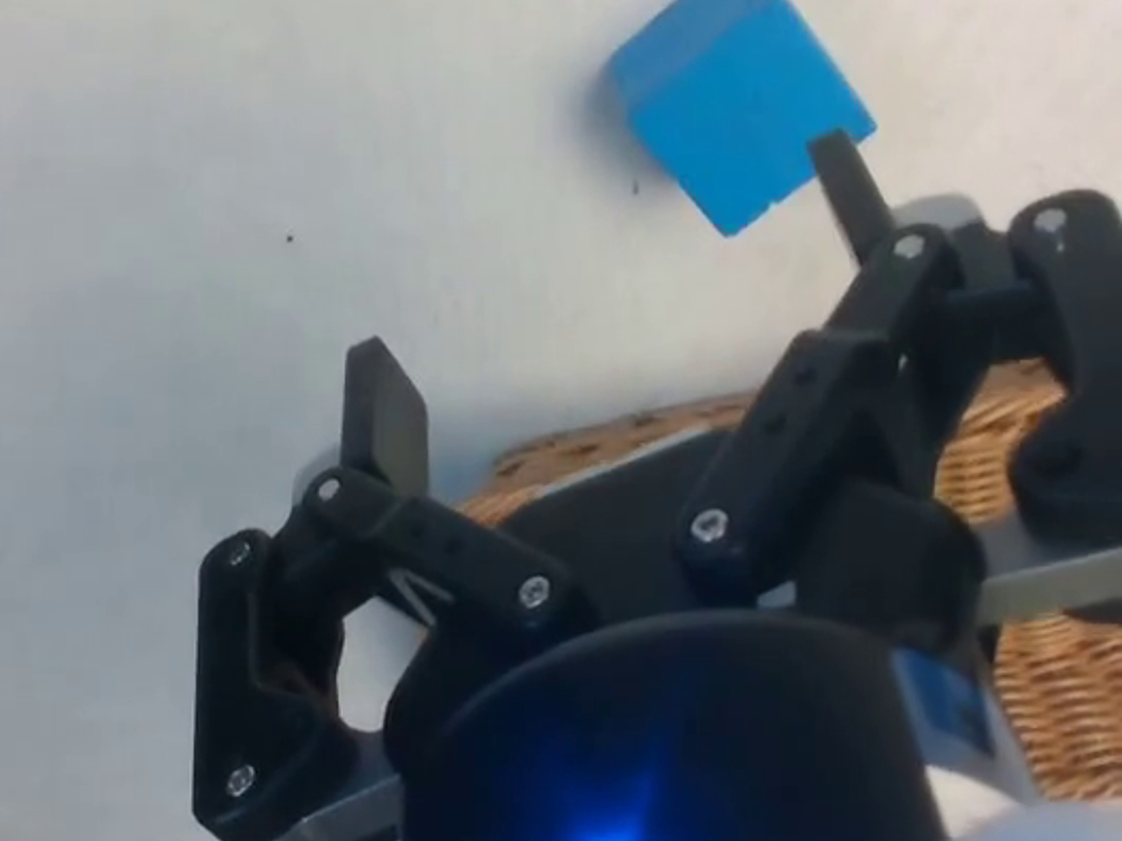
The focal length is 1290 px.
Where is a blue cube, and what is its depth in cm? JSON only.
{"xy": [744, 90], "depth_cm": 34.2}
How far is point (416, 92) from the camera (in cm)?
40.0
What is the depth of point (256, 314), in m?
0.445
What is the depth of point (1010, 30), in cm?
38.4
